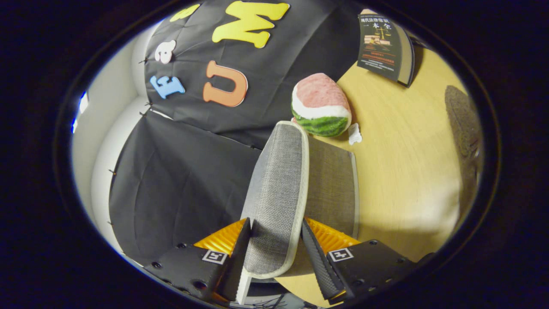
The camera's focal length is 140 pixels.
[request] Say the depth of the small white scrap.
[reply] 11.7 inches.
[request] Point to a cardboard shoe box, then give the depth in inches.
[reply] No cardboard shoe box visible.
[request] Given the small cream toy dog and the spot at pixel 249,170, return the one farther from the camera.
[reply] No small cream toy dog in view.
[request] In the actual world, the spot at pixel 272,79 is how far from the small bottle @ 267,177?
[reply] No small bottle in this image.
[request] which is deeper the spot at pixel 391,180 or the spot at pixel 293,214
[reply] The spot at pixel 391,180.
